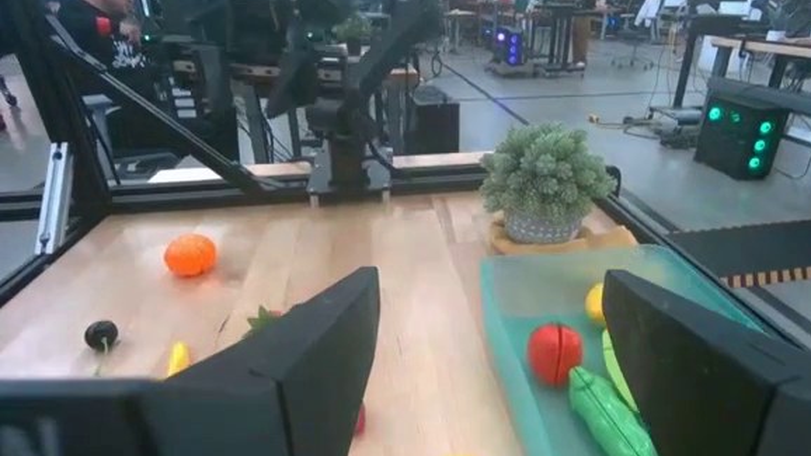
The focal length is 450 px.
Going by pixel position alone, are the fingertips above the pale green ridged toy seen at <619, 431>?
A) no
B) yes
B)
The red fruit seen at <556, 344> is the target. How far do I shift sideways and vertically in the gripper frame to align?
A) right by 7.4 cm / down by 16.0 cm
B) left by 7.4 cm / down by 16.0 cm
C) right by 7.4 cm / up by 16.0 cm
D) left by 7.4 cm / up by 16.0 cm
A)
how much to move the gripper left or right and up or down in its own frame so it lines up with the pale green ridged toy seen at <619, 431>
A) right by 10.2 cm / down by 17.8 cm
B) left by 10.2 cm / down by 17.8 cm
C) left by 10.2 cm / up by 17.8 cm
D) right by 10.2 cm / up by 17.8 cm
A)
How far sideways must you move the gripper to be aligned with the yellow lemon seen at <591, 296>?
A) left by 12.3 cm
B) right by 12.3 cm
B)
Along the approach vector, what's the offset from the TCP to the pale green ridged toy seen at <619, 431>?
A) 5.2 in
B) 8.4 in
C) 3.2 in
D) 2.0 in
A)
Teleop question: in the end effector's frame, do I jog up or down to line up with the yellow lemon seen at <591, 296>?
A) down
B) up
A)
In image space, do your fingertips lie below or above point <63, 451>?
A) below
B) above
B)
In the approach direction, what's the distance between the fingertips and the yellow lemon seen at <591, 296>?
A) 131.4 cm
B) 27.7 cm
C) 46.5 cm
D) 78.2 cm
B)
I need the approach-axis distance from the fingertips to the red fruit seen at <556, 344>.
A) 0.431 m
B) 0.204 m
B)
